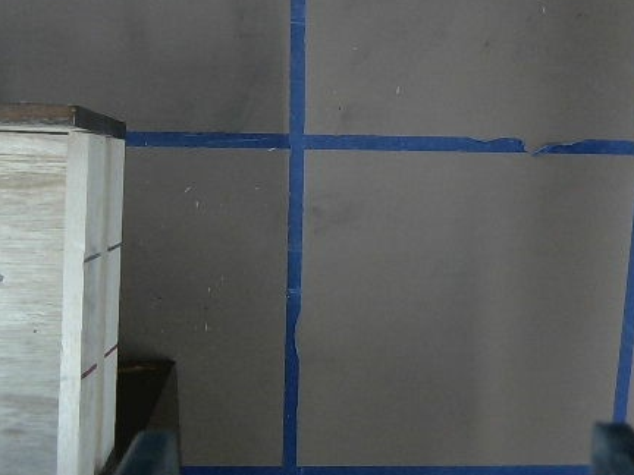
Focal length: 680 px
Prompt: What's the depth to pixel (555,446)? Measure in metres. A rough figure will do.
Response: 0.50

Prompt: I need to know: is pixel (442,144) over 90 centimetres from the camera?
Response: Nope.

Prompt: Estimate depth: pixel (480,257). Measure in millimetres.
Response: 471

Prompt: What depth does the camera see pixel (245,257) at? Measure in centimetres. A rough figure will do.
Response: 47

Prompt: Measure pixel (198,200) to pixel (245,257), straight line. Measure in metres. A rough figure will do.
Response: 0.05

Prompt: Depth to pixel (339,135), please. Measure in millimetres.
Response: 450

